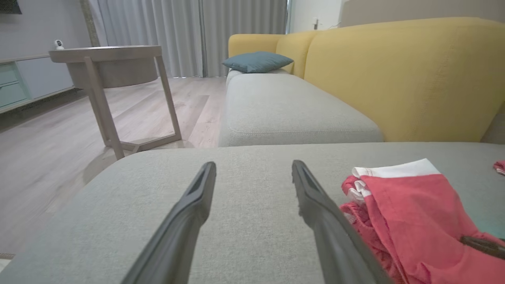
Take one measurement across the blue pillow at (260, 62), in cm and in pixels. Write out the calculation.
Physical span ≈ 62.3 cm
Opposite edges: (223, 62), (292, 62)
Span in pixels = 292 - 223 = 69 px
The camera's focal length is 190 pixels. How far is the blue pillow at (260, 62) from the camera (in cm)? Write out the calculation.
Distance = focal length * physical span / span in pixels = 190 * 62.3 / 69 = 171.6 cm
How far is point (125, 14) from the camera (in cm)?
300.1
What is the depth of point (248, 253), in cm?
21.2
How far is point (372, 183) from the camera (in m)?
0.211
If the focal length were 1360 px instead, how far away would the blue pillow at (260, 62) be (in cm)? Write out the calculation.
Distance = focal length * physical span / span in pixels = 1360 * 62.3 / 69 = 1227.9 cm
